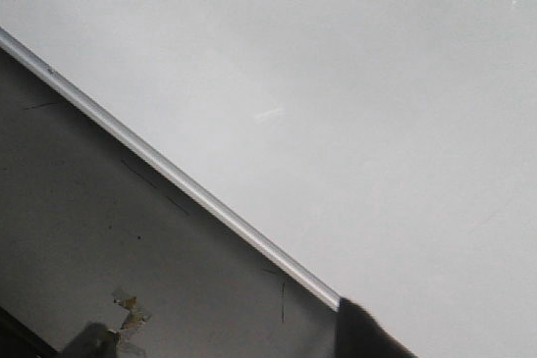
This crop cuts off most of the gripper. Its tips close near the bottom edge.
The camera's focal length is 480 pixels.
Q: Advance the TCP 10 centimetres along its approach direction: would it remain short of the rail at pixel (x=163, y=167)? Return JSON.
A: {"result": true}
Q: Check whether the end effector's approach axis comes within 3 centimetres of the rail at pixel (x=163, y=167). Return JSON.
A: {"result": false}
